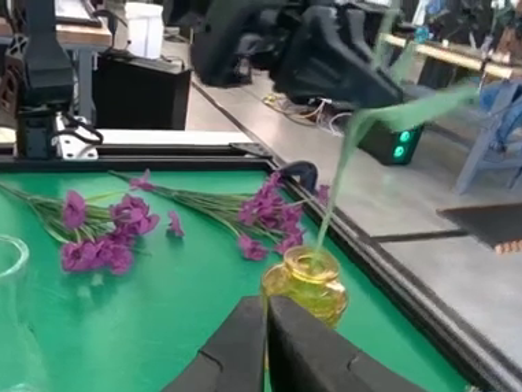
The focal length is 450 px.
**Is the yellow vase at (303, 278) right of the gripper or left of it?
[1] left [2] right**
[2]

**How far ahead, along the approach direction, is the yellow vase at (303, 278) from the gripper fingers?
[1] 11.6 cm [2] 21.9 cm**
[2]

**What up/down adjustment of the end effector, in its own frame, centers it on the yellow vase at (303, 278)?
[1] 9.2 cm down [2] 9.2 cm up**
[1]

